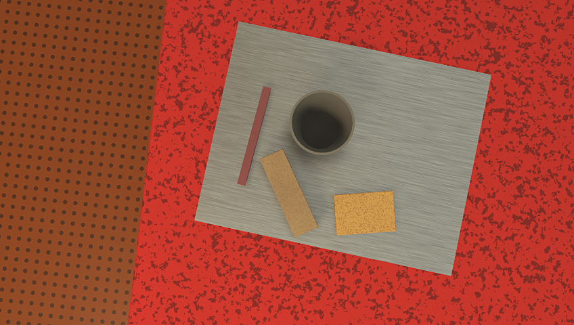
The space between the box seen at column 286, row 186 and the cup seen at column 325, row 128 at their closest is 2.2 cm.
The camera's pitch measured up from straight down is 4 deg.
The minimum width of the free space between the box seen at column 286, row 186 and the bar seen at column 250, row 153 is 1.1 cm.
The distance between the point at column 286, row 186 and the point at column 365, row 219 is 11.8 cm.
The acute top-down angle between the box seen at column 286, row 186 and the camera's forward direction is 21 deg.
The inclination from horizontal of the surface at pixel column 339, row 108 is 82 deg.
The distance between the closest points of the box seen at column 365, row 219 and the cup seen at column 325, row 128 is 5.9 cm.
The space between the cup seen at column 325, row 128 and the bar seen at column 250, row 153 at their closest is 4.6 cm.
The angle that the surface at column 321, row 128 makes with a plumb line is 90 deg.
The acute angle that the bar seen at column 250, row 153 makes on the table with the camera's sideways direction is 75 deg.
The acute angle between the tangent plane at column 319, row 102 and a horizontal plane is 82 deg.
